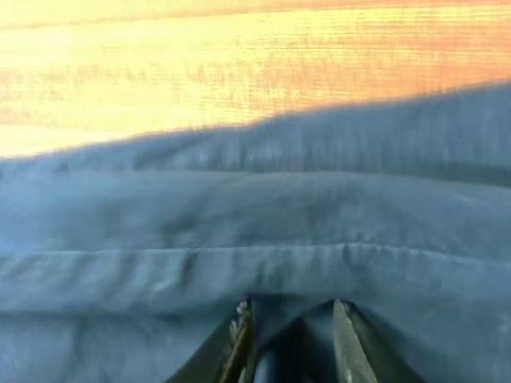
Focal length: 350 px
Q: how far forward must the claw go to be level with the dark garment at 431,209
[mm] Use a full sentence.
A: Along the tool axis, the dark garment at 431,209 sits beyond the tool tip by 32 millimeters.
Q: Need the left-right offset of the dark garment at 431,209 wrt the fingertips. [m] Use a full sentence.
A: In the left-right direction, the dark garment at 431,209 is displaced from the claw by 0.044 meters right.
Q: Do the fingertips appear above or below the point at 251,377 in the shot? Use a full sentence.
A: In the shot, the fingertips are above the point at 251,377.
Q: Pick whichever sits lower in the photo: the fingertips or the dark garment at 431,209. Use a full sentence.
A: The fingertips are lower in the photo.
